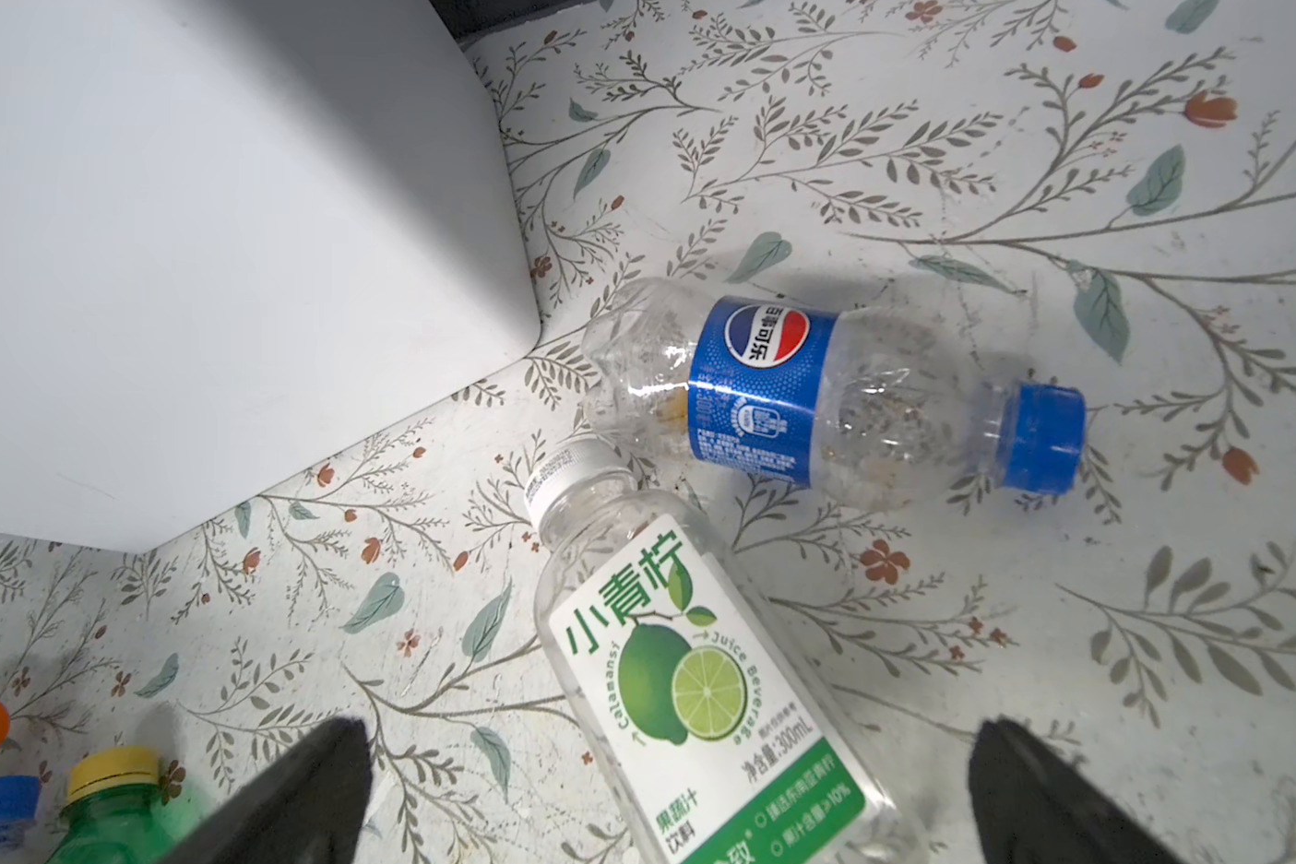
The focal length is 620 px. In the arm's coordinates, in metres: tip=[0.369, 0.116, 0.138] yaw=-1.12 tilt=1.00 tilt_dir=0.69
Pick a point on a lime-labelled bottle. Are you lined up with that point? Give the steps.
Lime-labelled bottle: pixel (779, 845)
Spot straight below the gripper: (772, 753)
Error right in the picture ≈ 0.001 m
Error up in the picture ≈ -0.019 m
Picture right, in the arm's axes = (cos(yaw), sin(yaw)) = (cos(-1.12), sin(-1.12)) = (0.436, -0.900)
Picture up, in the arm's axes = (-sin(yaw), cos(yaw)) = (0.900, 0.436)
Move = error right * picture right + error up * picture up = 0.001 * (0.436, -0.900) + (-0.019) * (0.900, 0.436) = (-0.017, -0.009) m
Target = tip + move = (0.369, 0.116) + (-0.017, -0.009) = (0.352, 0.107) m
Length of the move = sqrt((-0.017)^2 + (-0.009)^2) = 0.019 m
Lined up (within 0.02 m)? 0.019 < 0.02, so yes
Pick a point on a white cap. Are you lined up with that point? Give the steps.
White cap: pixel (583, 456)
Spot straight below the gripper: (772, 753)
Error right in the picture ≈ -0.062 m
Error up in the picture ≈ 0.089 m
Picture right, in the arm's axes = (cos(yaw), sin(yaw)) = (cos(-1.12), sin(-1.12)) = (0.436, -0.900)
Picture up, in the arm's axes = (-sin(yaw), cos(yaw)) = (0.900, 0.436)
Move = error right * picture right + error up * picture up = -0.062 * (0.436, -0.900) + 0.089 * (0.900, 0.436) = (0.053, 0.095) m
Target = tip + move = (0.369, 0.116) + (0.053, 0.095) = (0.422, 0.211) m
Length of the move = sqrt(0.053^2 + 0.095^2) = 0.109 m
Lined up (within 0.02 m)? 0.109 >= 0.02, so no
